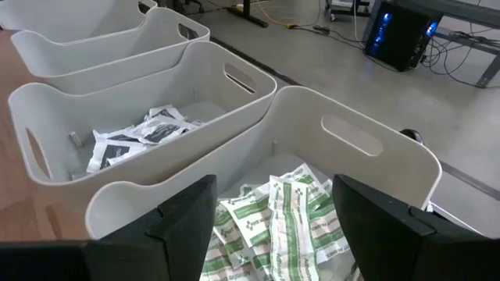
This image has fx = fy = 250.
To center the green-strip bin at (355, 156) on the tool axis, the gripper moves 7.8 cm to the right and 3.6 cm down.
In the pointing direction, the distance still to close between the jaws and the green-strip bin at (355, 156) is 10.9 cm.
